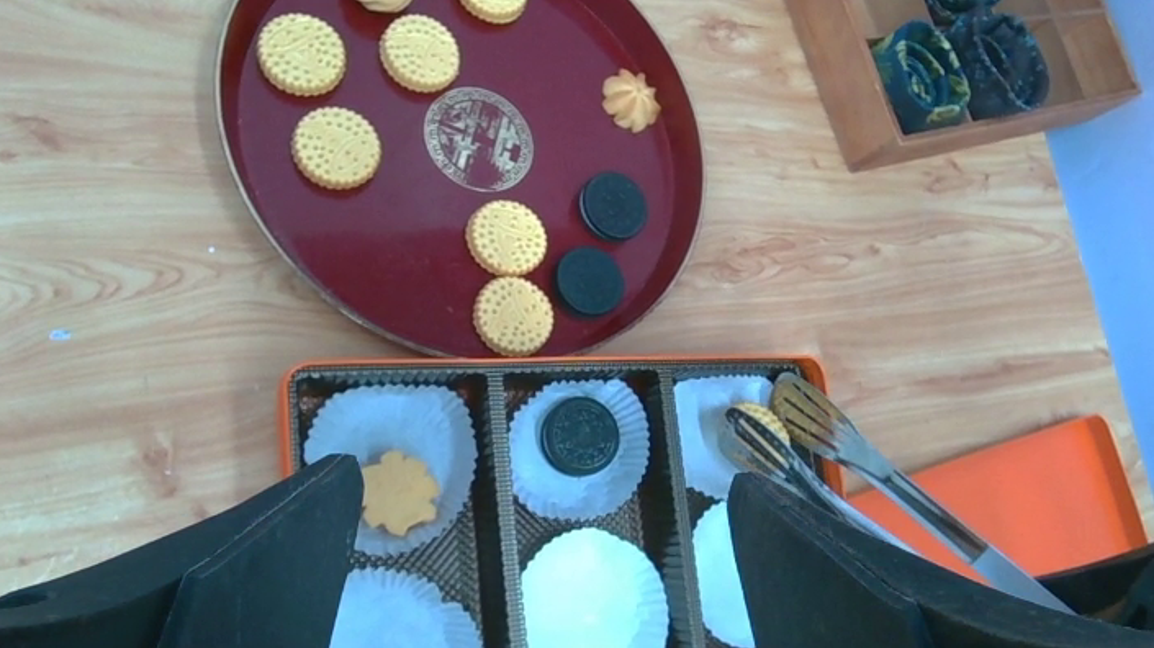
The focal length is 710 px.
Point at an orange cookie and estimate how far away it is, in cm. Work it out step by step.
Position in the image: (400, 491)
Edge pixels: (400, 452), (402, 535)
Span in pixels = √((402 − 400)² + (535 − 452)²) = 83 px
Actual span ≈ 4.3 cm
Depth = focal length × actual span ÷ span in pixels = 710 × 4.3 ÷ 83 = 36.8 cm
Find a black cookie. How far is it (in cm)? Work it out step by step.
Position in the image: (580, 436)
Edge pixels: (579, 396), (579, 475)
Span in pixels = 475 − 396 = 79 px
Actual span ≈ 4.6 cm
Depth = focal length × actual span ÷ span in pixels = 710 × 4.6 ÷ 79 = 41.3 cm
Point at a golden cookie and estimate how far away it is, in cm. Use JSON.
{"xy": [766, 419], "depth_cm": 45.2}
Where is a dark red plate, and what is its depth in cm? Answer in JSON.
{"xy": [395, 236], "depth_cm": 40.9}
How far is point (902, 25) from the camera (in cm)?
52.9
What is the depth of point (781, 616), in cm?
11.4
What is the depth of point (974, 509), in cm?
54.2
